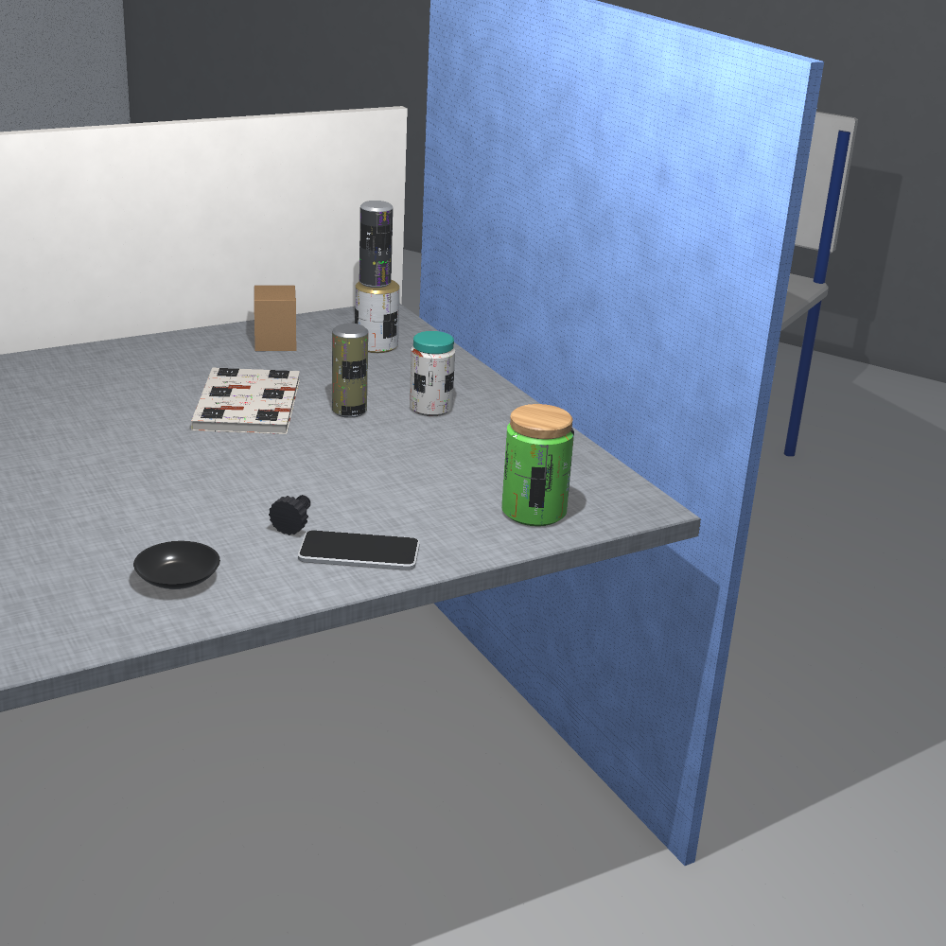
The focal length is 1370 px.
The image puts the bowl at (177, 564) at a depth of 1.65 metres.
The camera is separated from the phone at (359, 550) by 1.69 metres.
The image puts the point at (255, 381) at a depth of 2.12 metres.
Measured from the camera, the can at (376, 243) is 2.22 metres away.
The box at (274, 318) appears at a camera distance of 2.25 metres.
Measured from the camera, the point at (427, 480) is 1.89 metres away.
